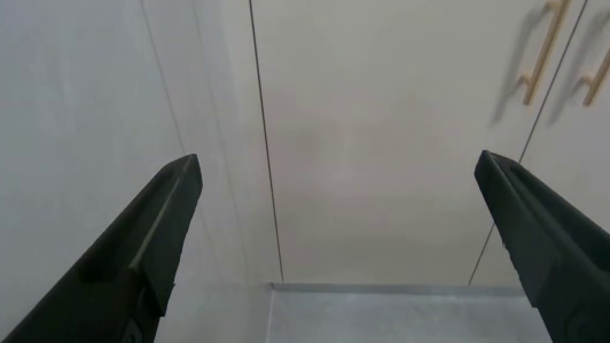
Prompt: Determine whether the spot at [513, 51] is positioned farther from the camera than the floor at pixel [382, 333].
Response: no

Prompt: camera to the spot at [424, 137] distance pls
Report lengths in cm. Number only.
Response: 53.2

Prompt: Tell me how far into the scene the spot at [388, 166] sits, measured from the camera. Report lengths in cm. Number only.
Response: 56.8

